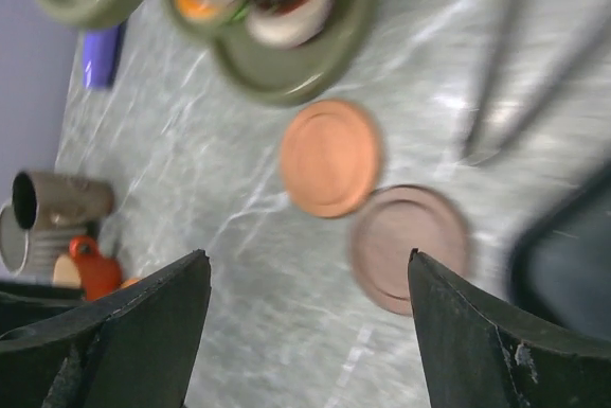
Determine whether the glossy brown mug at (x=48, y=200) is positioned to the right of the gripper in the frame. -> No.
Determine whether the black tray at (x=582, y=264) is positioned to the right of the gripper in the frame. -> Yes.
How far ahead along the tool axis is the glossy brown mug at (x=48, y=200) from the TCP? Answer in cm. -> 19.7
